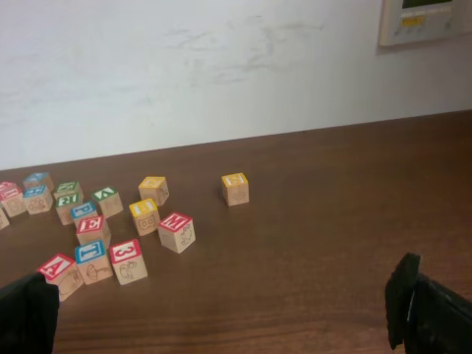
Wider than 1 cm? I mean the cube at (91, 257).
Yes

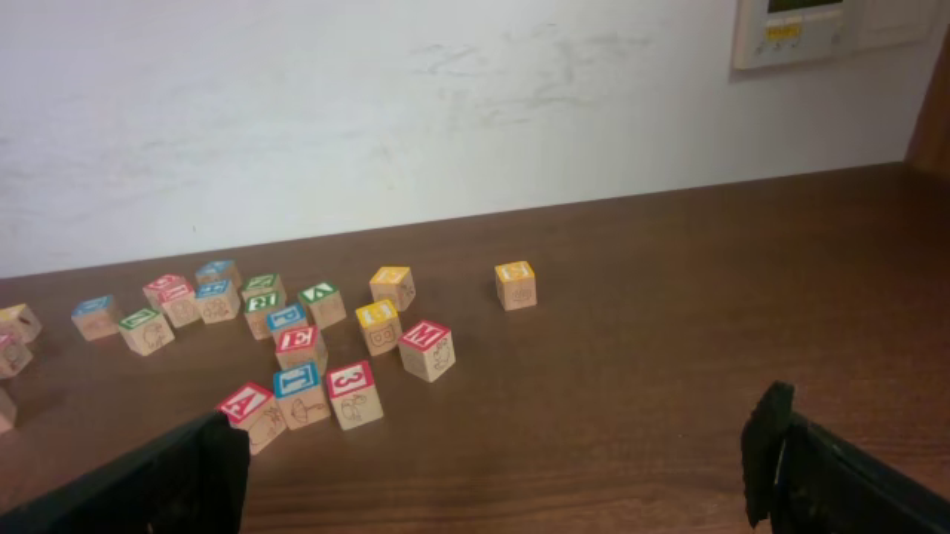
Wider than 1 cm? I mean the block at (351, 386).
Yes

